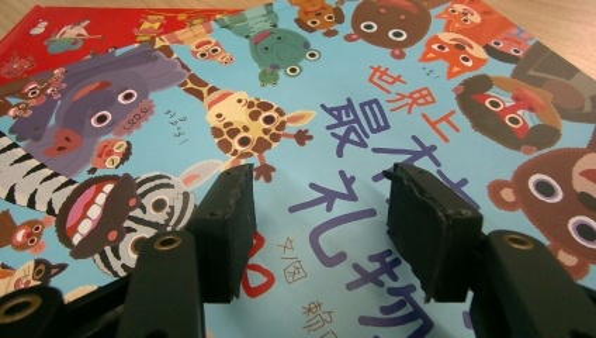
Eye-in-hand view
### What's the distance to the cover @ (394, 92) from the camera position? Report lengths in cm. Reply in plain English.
I'd say 14 centimetres.

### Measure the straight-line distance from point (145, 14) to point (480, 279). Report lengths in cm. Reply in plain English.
Roughly 23 centimetres in a straight line.

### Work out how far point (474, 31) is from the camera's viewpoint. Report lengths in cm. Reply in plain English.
Depth: 16 centimetres.

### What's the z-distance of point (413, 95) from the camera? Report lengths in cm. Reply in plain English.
Roughly 14 centimetres from the viewpoint.

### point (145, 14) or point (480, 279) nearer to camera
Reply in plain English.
Closer: point (480, 279)

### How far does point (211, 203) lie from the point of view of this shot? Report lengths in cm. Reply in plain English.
Somewhere near 7 centimetres.

